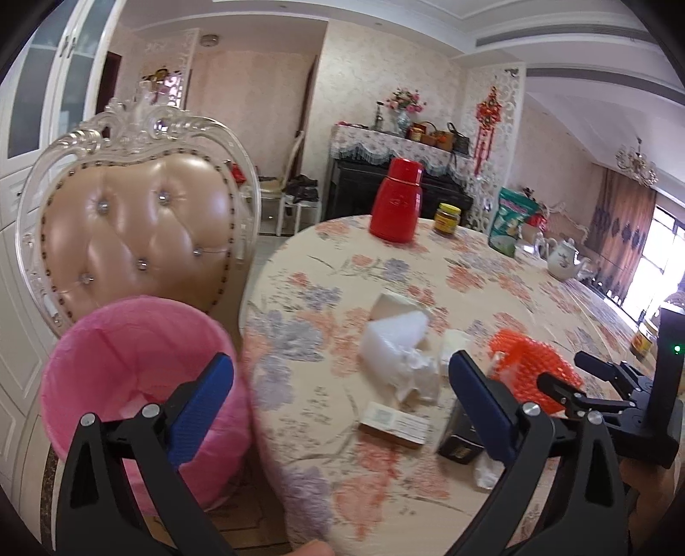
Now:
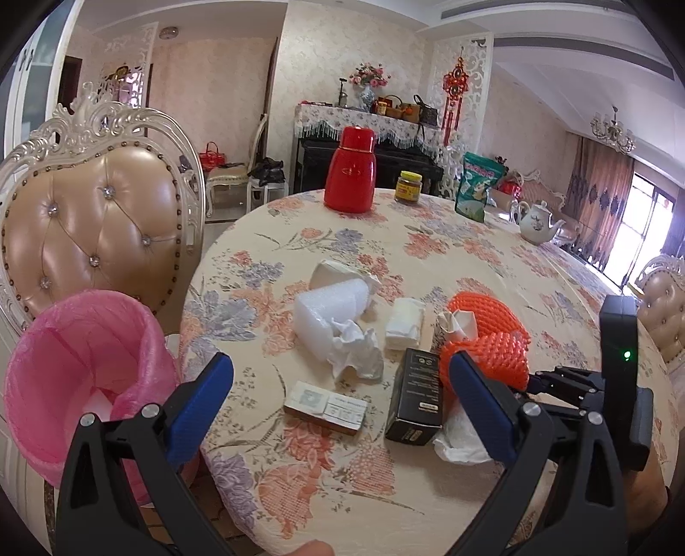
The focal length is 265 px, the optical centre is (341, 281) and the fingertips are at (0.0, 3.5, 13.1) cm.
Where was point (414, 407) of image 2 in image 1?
[467, 427]
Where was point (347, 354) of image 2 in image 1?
[409, 379]
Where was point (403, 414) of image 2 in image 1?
[458, 432]
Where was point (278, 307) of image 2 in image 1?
[340, 331]
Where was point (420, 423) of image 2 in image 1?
[471, 442]
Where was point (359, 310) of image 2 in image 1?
[418, 339]
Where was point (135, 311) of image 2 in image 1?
[202, 323]
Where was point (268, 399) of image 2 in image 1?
[340, 416]
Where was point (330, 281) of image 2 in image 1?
[395, 312]
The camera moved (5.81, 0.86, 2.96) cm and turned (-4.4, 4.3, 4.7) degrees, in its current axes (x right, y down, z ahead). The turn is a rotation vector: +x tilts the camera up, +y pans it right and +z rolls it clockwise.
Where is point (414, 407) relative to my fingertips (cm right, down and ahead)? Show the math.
In image 1: (467, 427)
Lens distortion: too large to triangulate
Depth ≈ 18.7 cm
Right of the camera ≈ 5.8 cm
Down from the camera ≈ 10.0 cm
Offset = (right, down, depth) - fingertips = (5.8, 10.0, 18.7) - (0.0, 3.5, 13.1) = (5.8, 6.5, 5.6) cm
Between the fingers? no
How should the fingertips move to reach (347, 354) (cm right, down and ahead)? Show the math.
In image 1: (409, 379)
Lens distortion: too large to triangulate
Depth ≈ 24.0 cm
Right of the camera ≈ 0.6 cm
Down from the camera ≈ 6.8 cm
Offset = (right, down, depth) - fingertips = (0.6, 6.8, 24.0) - (0.0, 3.5, 13.1) = (0.6, 3.3, 10.9) cm
Between the fingers? no
